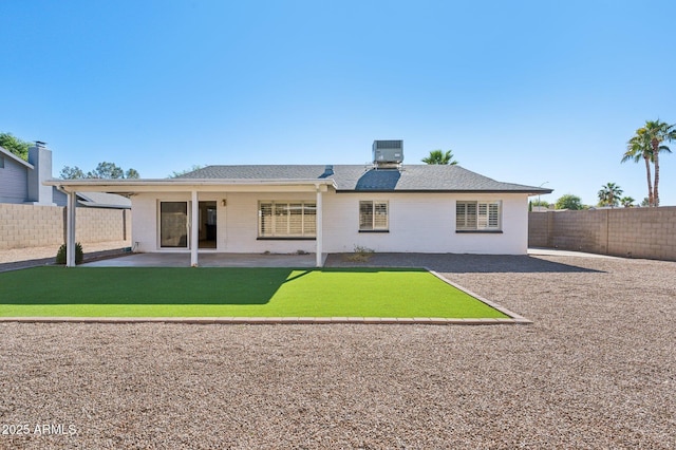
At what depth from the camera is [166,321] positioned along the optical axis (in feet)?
16.2

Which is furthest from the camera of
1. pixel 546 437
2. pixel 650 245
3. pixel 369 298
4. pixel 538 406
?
pixel 650 245

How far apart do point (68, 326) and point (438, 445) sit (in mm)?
5089

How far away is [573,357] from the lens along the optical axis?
12.3 feet

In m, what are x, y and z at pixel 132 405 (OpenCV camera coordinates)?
(-1.68, 1.48, 2.75)

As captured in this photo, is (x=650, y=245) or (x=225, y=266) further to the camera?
(x=650, y=245)

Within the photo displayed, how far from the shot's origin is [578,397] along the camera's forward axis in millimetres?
2896

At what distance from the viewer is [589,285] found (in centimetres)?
799

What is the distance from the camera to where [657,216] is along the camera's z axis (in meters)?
13.3

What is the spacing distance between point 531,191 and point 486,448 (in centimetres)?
1344

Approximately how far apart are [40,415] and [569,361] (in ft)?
16.2

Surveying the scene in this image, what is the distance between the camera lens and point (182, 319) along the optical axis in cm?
498

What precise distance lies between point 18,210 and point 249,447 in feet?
63.4

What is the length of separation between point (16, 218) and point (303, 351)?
18192mm

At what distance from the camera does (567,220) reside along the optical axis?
699 inches

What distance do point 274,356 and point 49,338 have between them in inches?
117

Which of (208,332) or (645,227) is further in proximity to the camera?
(645,227)

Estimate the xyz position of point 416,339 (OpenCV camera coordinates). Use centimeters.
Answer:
(101, 147, 430)

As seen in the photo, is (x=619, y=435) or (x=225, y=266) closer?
(x=619, y=435)

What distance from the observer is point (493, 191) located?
44.9 ft

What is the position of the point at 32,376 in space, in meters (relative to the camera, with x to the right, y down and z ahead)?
(-2.95, 1.46, 3.23)

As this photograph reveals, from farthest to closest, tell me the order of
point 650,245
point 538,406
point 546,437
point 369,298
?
1. point 650,245
2. point 369,298
3. point 538,406
4. point 546,437

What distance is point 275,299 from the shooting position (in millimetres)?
6363
